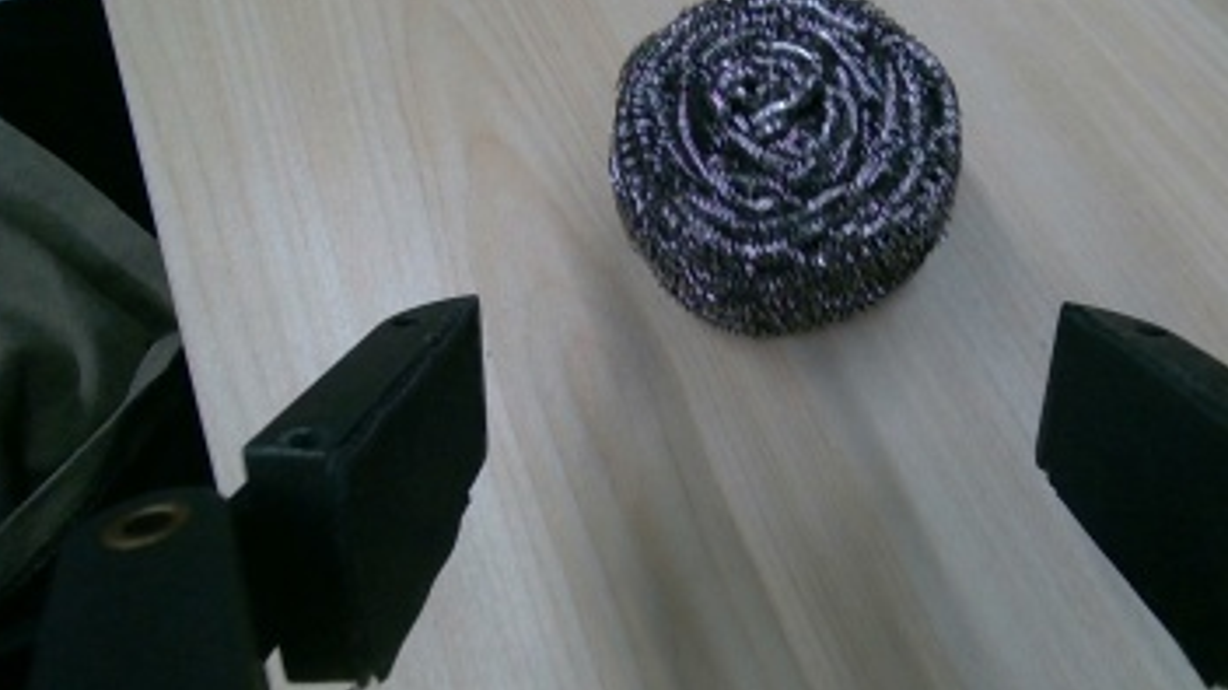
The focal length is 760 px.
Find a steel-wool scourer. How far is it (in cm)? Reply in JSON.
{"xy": [788, 152], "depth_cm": 11.4}
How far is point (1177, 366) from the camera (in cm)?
7.7
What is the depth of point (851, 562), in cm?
13.2
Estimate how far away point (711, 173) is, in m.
0.115
